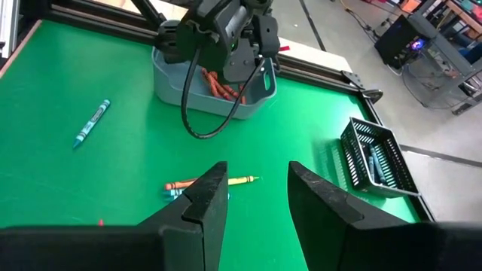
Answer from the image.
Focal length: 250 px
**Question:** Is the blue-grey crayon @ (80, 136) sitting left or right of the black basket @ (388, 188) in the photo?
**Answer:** left

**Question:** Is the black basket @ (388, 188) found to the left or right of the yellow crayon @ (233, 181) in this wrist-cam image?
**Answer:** right

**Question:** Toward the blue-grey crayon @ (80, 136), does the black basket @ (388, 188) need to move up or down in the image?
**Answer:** up

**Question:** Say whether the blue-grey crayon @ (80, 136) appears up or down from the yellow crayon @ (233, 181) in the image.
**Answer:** up

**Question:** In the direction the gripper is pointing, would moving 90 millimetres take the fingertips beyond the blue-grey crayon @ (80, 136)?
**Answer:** no

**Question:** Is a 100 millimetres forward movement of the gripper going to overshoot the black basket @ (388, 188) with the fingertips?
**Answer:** no

